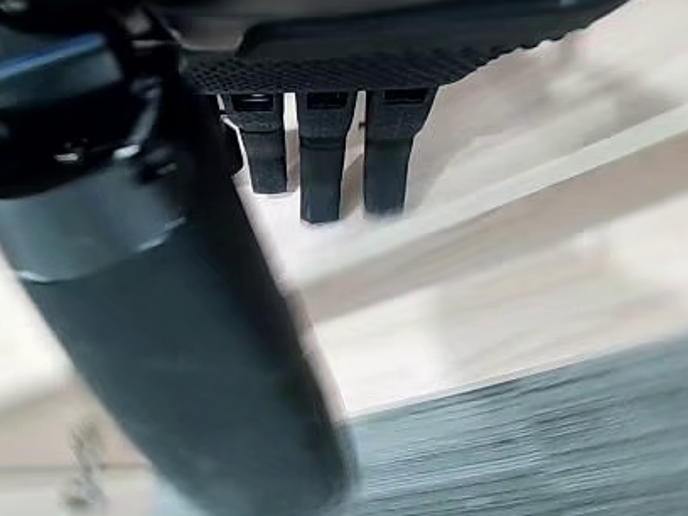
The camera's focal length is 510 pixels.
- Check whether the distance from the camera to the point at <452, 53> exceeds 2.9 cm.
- yes
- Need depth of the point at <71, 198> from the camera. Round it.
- 4 cm
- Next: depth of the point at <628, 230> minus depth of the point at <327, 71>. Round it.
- 9 cm
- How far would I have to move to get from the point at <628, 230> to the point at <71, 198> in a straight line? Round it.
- 16 cm
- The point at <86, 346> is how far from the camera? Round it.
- 6 cm
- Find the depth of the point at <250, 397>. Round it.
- 8 cm
